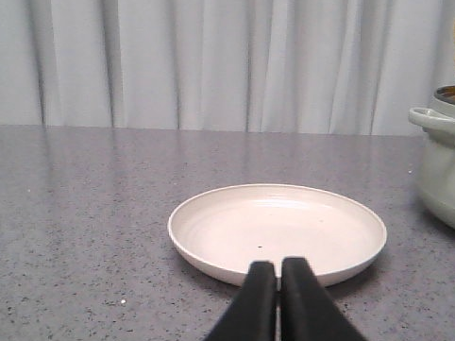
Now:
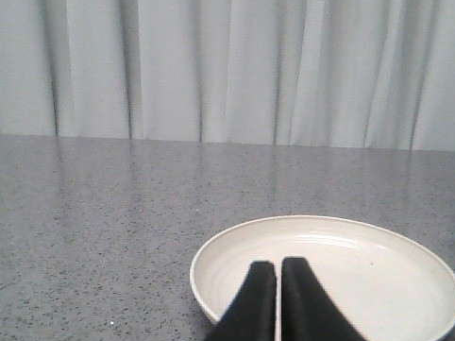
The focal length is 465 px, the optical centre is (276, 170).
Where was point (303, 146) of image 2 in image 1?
[273, 133]
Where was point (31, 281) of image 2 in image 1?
[33, 237]
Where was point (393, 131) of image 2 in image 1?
[354, 119]
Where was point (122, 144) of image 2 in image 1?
[105, 132]
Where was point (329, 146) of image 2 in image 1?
[296, 133]
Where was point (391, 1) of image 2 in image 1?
[349, 0]
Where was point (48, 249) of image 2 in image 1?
[45, 215]
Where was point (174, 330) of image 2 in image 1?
[155, 268]
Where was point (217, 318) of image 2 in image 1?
[190, 253]
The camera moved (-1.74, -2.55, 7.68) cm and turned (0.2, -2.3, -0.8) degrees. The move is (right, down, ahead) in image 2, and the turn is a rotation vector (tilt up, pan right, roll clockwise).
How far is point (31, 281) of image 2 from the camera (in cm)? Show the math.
Match in image 1: (33, 237)
Lens distortion: small
With the camera's turn undone = (33, 237) rotated by (-0.2, 2.3, 0.8) degrees = (55, 234)
Shift in y = 234 - 281 = -47 px
Pixels from centre = 234 - 170 = 64 px
Depth = (focal length * move down - pixels from centre * move ahead) / shift = (465 * (-2.55) - 64 * 7.68) / (-47) = (-1185.75 - 491.52) / (-47) = -1677.27 / (-47) = 35.7 cm
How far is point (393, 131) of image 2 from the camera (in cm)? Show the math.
Match in image 1: (354, 119)
Lens distortion: small
With the camera's turn undone = (354, 119) rotated by (-0.2, 2.3, 0.8) degrees = (374, 121)
Shift in x = 374 - 393 = -19 px
Pixels from centre = 374 - 276 = 98 px
Depth = (focal length * move right - pixels from centre * move ahead) / shift = (465 * (-1.74) - 98 * 7.68) / (-19) = (-809.1 - 752.64) / (-19) = -1561.74 / (-19) = 82.2 cm
